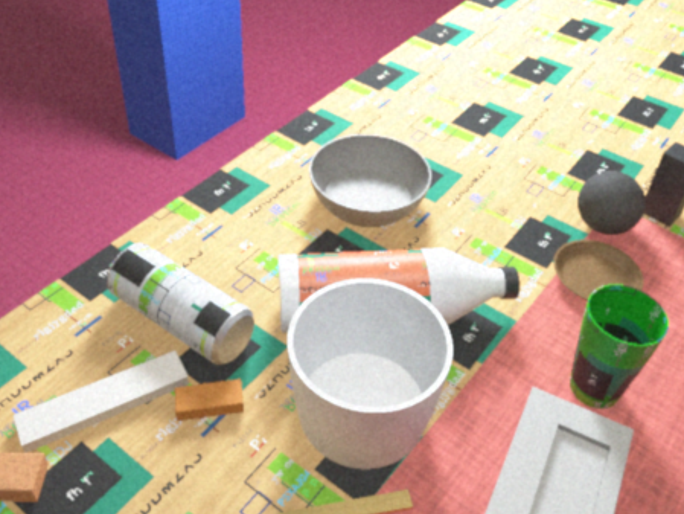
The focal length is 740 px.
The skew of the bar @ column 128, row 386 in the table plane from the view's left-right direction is 30 degrees.
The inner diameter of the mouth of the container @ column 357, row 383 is 11.5 centimeters.
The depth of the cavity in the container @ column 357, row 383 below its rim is 8.2 centimeters.
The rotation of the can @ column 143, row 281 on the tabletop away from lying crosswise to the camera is 35 degrees.
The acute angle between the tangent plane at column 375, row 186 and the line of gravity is 90 degrees.
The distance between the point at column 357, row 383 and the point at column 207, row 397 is 12.3 centimeters.
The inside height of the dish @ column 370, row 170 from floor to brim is 3.7 centimeters.
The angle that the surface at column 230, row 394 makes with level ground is 0 degrees.
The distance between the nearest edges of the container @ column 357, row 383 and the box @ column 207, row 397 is 4.2 centimeters.
